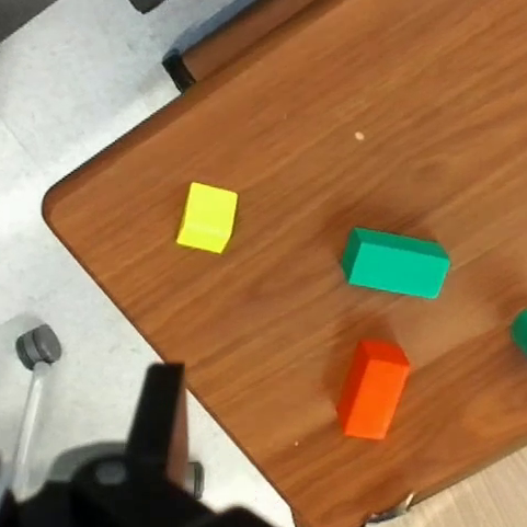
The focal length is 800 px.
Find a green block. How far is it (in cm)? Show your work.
Pixel: (391, 263)
Opposite edges: (344, 254), (445, 273)
Size in pixels = sqrt((445 - 344)^2 + (273 - 254)^2) = 103 px
Physical size ≈ 6.6 cm
Distance from the camera = focal length * physical size / size in pixels = 800 * 6.6 / 103 = 51.3 cm
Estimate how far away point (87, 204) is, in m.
0.50
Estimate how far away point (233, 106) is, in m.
0.48
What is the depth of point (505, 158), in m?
0.52
